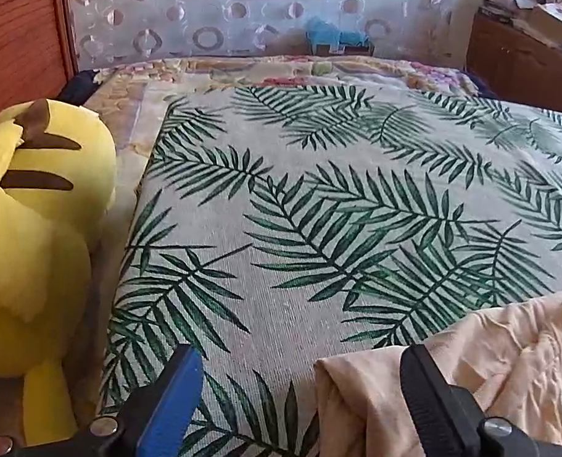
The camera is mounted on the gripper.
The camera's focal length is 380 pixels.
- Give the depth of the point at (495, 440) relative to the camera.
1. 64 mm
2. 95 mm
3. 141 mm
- 1. 64 mm
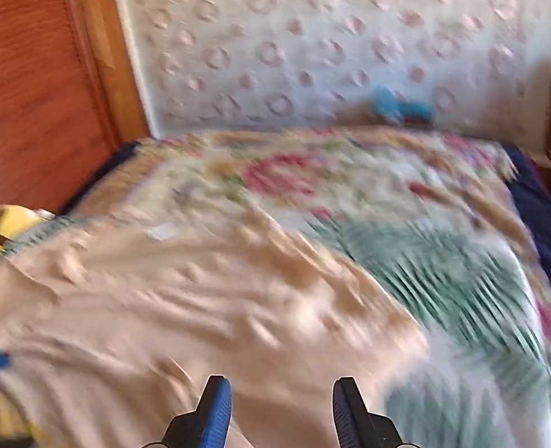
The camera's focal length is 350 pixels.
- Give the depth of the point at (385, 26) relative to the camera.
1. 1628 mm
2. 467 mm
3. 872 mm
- 1. 1628 mm
